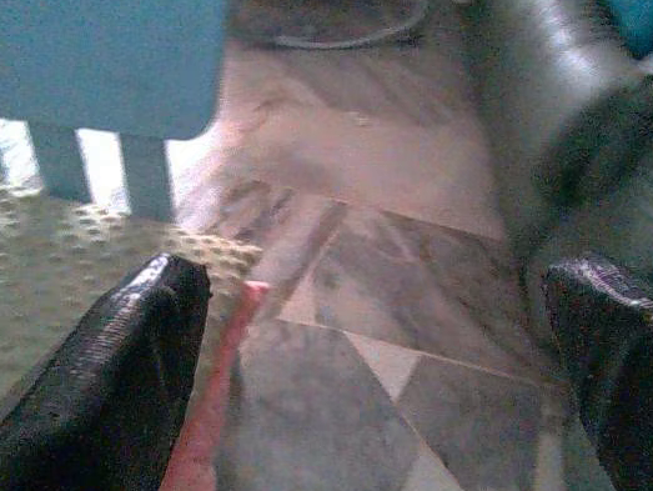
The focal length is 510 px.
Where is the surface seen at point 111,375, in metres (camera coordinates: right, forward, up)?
(-0.027, 0.064, -0.016)

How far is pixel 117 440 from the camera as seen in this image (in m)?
0.066

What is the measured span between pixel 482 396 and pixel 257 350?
0.372 metres

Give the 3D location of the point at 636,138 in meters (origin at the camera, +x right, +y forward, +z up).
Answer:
(0.371, 0.591, 0.129)

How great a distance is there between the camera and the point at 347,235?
989 millimetres

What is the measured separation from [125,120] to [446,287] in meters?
0.644

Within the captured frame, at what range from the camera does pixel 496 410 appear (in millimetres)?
799

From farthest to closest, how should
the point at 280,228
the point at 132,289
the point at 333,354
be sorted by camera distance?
the point at 280,228 → the point at 333,354 → the point at 132,289

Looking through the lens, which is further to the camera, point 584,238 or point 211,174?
point 211,174

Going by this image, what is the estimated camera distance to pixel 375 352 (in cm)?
84.4

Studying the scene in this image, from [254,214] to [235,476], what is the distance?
483mm

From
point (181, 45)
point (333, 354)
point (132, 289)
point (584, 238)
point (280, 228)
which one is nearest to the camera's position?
point (132, 289)

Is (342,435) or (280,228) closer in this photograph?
(342,435)

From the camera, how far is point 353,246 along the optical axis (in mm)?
972

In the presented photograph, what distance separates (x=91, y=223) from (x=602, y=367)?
0.469 metres

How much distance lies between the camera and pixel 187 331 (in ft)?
0.300

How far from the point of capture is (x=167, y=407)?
83mm

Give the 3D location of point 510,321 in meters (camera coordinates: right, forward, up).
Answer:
(0.328, 0.895, -0.136)

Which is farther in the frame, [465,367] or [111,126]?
[465,367]

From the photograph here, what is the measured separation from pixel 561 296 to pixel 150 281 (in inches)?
2.91

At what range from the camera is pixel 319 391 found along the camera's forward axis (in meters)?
0.798

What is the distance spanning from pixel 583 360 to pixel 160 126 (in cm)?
44.7

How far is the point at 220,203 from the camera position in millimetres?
1013
